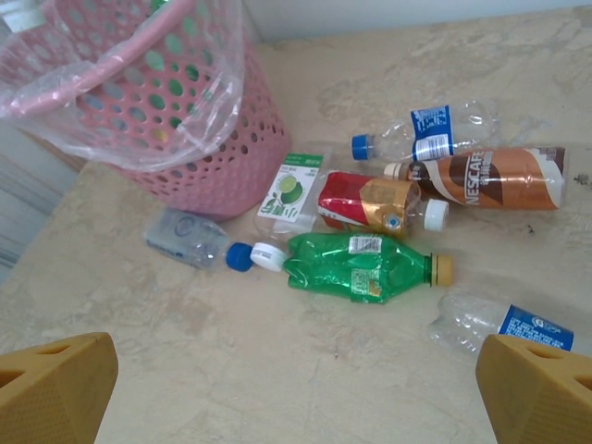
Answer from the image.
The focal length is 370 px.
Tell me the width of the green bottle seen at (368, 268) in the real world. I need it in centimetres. 6.5 centimetres.
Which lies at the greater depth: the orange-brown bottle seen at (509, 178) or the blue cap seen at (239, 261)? The blue cap.
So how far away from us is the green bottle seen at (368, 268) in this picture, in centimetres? 35.3 centimetres.
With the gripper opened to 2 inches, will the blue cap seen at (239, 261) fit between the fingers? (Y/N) Y.
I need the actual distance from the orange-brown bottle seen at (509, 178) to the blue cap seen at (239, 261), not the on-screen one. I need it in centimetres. 27.7 centimetres.
